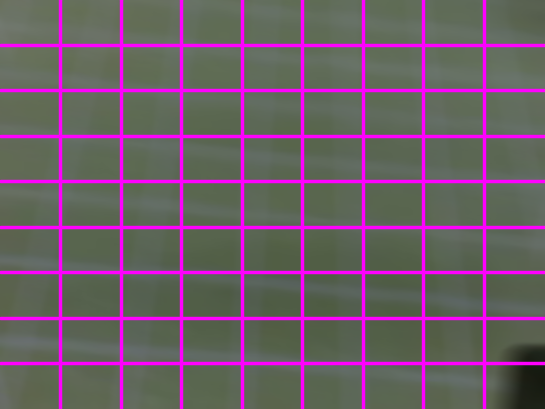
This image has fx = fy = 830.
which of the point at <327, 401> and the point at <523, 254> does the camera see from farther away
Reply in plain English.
The point at <523, 254>, by depth.
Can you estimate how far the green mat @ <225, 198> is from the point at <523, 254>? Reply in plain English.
I get 15.1 cm.
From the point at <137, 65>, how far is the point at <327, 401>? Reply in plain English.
About 22.1 cm.
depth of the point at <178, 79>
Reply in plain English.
Depth: 46.7 cm.
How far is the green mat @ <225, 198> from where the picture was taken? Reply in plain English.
Estimated at 41.9 cm.
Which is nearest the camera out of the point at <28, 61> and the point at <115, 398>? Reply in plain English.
Going with the point at <115, 398>.
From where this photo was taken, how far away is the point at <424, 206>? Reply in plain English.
43.1 cm.
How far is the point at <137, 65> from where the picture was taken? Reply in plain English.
That's 47.0 cm.
